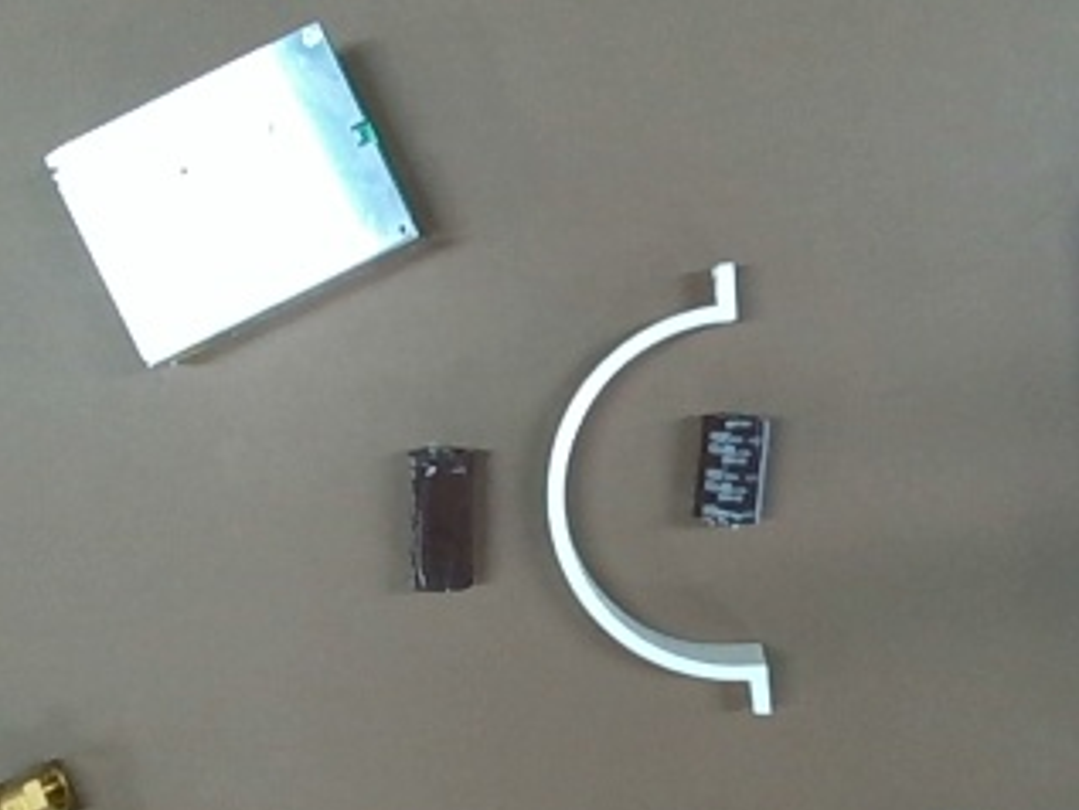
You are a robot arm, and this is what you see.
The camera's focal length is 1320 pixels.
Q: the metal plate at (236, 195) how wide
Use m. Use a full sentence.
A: Measured across, the metal plate at (236, 195) comes to 0.131 m.
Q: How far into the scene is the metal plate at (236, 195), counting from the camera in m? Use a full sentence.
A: The camera sees the metal plate at (236, 195) at a depth of 0.553 m.
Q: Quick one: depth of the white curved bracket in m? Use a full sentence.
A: Looking through the camera, the white curved bracket is about 0.586 m away.
